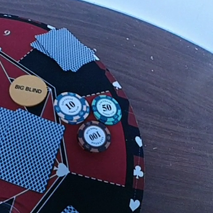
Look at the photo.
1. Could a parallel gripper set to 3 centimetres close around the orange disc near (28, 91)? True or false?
False.
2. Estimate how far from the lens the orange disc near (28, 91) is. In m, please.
0.257 metres.
